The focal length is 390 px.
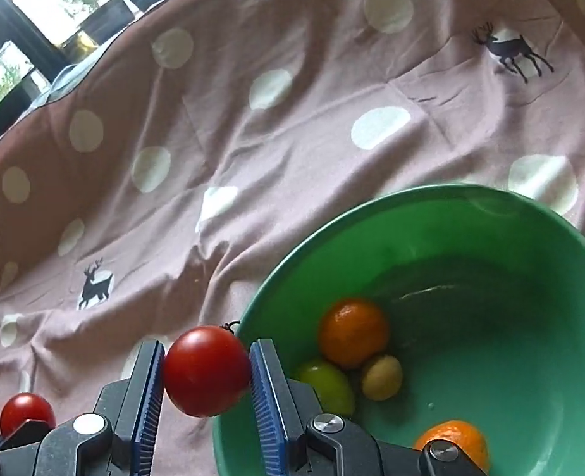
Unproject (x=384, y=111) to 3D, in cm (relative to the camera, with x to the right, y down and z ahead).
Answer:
(10.6, -13.8, 40.9)

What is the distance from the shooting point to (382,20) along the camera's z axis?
44.5 cm

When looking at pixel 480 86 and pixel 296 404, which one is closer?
pixel 296 404

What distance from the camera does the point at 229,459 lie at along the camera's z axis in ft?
0.546

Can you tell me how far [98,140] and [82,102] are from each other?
0.073 meters

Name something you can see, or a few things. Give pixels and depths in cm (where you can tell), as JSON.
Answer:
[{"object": "stem", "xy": [231, 326]}, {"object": "green fruit", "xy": [327, 383], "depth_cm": 22.3}, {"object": "small yellowish fruit", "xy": [382, 376], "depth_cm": 21.5}]

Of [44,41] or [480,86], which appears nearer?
[480,86]

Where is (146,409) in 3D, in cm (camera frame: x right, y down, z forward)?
(-3.4, 4.2, 8.3)

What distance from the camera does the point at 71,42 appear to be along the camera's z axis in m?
1.062

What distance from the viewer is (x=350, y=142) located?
1.318 ft

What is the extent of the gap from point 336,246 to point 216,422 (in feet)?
0.408

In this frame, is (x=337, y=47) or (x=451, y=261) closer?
(x=451, y=261)

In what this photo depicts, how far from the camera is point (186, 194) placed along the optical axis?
1.563 ft

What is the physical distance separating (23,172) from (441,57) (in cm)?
70.3

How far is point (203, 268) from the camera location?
13.46 inches

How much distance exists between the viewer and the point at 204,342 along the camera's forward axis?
4.43 inches

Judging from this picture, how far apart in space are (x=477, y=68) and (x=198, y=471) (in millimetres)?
480

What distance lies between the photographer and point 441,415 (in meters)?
0.204
